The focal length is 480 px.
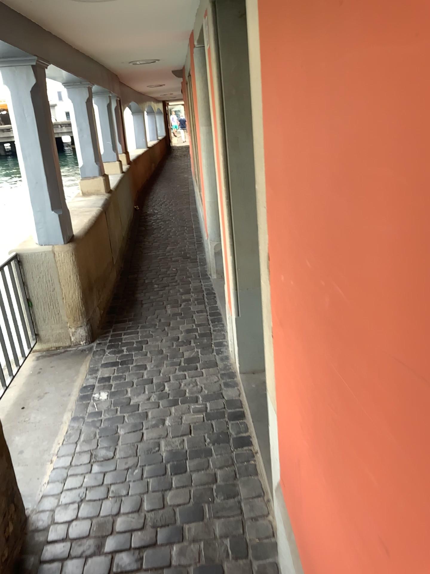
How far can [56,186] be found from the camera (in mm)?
3158

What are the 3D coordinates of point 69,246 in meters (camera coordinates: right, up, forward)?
(-1.00, 0.24, 3.32)

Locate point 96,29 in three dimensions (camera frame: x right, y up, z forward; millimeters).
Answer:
(-773, 1650, 3135)

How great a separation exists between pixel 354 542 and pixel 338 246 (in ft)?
1.54

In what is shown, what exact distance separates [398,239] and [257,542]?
1592mm

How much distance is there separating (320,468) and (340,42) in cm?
75

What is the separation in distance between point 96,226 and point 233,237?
68.3 inches

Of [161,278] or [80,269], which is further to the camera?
[161,278]

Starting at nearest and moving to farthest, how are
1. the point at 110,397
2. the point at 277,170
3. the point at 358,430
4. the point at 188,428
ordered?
the point at 358,430
the point at 277,170
the point at 188,428
the point at 110,397

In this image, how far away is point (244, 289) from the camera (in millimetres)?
2746

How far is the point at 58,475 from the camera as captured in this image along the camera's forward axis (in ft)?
7.17

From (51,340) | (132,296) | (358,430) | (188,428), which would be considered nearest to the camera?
(358,430)

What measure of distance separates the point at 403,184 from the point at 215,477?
6.12 feet

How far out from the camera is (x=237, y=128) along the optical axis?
226 cm

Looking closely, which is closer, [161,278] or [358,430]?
[358,430]

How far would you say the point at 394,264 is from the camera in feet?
1.64

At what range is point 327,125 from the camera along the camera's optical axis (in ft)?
2.23

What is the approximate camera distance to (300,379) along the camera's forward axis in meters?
1.05

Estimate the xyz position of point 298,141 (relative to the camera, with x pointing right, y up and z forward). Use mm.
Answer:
(150, 249, 854)

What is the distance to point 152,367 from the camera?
3.05m

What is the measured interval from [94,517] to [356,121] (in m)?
1.88

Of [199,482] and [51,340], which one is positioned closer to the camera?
[199,482]

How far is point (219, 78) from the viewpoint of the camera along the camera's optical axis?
7.66 ft
